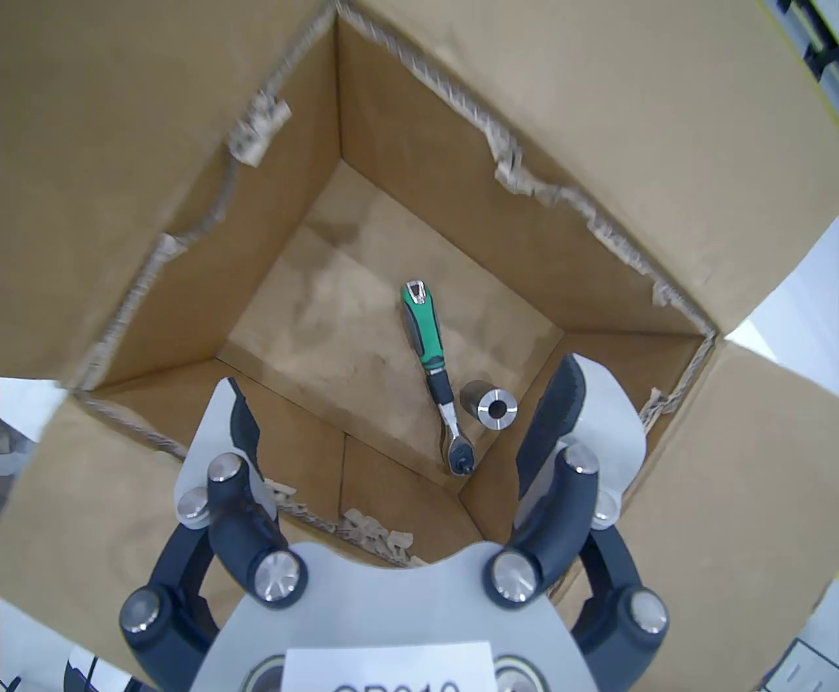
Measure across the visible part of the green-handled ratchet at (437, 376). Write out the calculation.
True size ≈ 20.3 cm
Edge pixels: (411, 281), (464, 475)
Size in pixels = √((464 - 411)² + (475 - 281)²) = 201 px
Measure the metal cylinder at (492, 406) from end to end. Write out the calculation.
True size ≈ 5.9 cm
Edge pixels: (461, 391), (515, 418)
Size in pixels = √((515 - 461)² + (418 - 391)²) = 60 px
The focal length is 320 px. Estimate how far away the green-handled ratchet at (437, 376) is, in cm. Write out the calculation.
Depth = focal length · true size / size in pixels = 320 · 20.3 / 201 = 32.3 cm
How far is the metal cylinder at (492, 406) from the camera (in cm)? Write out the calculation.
Depth = focal length · true size / size in pixels = 320 · 5.9 / 60 = 31.5 cm
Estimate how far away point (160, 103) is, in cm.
12.2
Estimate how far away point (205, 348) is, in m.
0.25
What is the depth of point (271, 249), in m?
0.26
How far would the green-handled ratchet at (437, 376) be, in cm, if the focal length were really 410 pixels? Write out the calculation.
Depth = focal length · true size / size in pixels = 410 · 20.3 / 201 = 41.4 cm
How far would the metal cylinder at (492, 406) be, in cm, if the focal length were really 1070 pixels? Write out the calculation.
Depth = focal length · true size / size in pixels = 1070 · 5.9 / 60 = 105.2 cm
